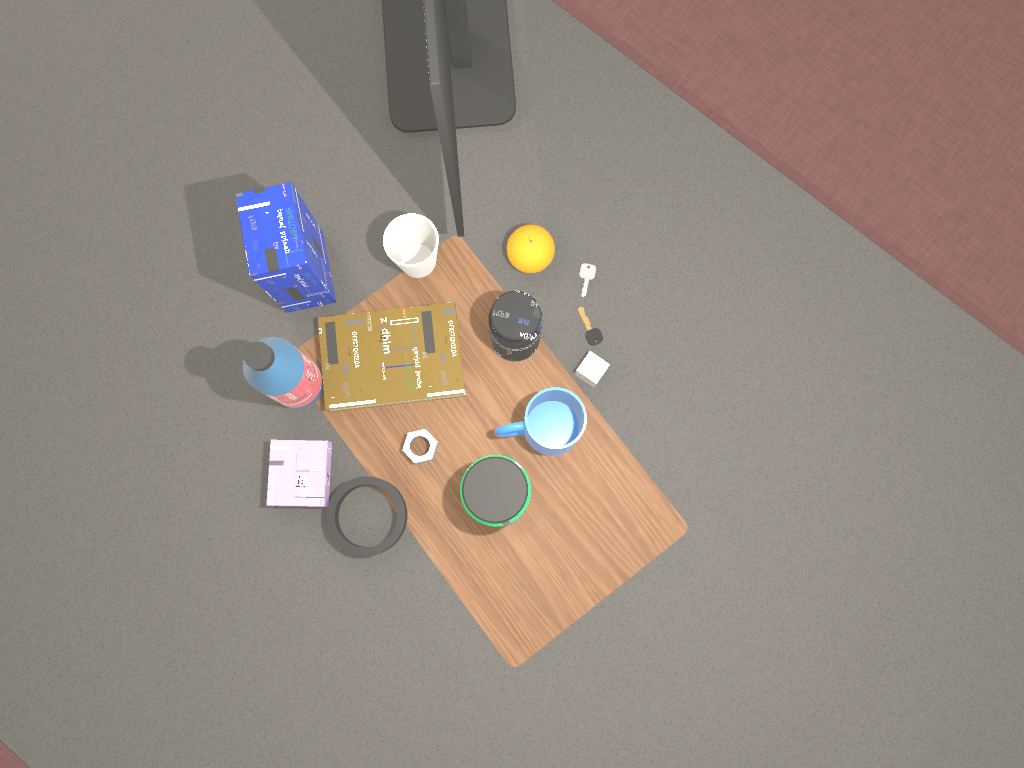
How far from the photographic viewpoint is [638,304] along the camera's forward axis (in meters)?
1.133

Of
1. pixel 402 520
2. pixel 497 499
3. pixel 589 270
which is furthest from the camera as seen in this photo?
pixel 589 270

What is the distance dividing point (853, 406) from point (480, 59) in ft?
2.199

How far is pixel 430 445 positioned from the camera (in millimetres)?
1082

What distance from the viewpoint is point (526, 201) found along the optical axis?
1.157m

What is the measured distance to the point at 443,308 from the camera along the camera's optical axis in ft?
3.640

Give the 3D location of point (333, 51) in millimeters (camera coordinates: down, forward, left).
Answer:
(-453, 1192, 243)

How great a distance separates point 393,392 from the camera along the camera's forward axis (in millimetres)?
1092

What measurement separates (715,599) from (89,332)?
0.862 metres

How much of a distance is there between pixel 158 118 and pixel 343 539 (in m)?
0.620

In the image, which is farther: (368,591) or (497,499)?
(368,591)

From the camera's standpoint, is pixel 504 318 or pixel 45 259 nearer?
pixel 504 318

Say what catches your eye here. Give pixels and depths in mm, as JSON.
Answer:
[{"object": "key", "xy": [586, 276], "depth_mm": 1136}]

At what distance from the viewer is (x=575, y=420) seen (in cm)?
110.4

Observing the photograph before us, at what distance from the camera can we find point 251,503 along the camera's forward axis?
109.1 centimetres

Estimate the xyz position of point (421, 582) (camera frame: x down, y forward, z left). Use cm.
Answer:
(24.4, 107.5, 11.1)

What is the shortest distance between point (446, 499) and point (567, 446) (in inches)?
7.14

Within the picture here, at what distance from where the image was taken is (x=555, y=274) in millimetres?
1140
